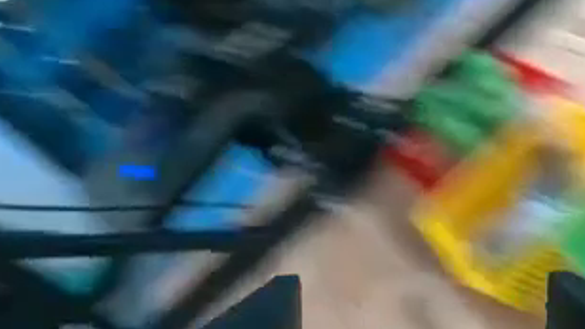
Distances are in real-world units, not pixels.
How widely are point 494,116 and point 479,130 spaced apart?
0.056 ft

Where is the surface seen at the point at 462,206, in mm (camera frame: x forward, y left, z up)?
(500, -143, -35)

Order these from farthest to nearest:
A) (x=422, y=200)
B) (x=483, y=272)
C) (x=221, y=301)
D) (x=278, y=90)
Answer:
(x=221, y=301) > (x=278, y=90) > (x=422, y=200) > (x=483, y=272)

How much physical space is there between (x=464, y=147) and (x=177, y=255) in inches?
19.02

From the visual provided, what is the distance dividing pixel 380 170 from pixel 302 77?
0.445 ft

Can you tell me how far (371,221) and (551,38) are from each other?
27.5 cm

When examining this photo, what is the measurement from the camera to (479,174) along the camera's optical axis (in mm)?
494

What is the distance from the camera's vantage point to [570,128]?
0.470 m

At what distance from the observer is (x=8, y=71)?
2.282m

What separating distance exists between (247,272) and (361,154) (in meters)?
0.199

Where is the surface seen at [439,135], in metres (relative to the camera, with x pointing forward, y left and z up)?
(0.523, -0.128, 0.025)

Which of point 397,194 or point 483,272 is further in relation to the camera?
point 397,194

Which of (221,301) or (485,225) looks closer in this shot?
(485,225)

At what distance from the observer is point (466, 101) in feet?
1.691

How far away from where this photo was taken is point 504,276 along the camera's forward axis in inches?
16.17

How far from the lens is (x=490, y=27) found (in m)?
0.731

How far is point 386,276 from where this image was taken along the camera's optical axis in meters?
0.562

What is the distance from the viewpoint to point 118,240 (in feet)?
2.450

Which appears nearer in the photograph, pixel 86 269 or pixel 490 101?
pixel 490 101

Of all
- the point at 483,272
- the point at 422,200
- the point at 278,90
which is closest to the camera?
the point at 483,272

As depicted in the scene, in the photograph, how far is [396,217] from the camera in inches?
24.16

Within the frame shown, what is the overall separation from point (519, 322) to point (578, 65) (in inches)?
11.19

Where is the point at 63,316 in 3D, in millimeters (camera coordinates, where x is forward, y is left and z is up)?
(741, 260, -176)
